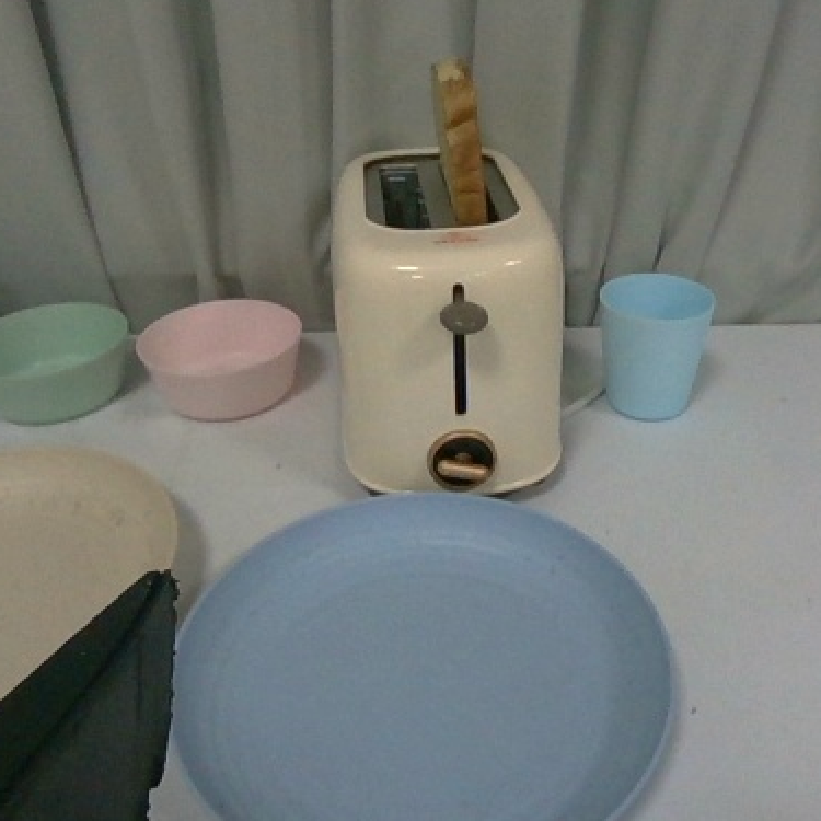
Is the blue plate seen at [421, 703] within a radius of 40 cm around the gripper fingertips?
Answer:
Yes.
